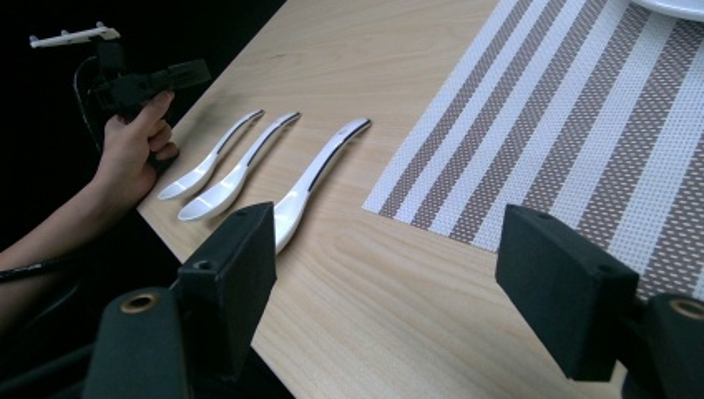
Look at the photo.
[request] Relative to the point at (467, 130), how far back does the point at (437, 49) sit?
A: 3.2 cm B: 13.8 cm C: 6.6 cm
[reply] C
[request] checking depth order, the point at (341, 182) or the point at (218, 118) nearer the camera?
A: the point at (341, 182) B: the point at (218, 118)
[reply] A
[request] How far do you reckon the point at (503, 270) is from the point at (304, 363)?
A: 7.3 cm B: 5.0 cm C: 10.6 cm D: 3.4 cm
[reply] C
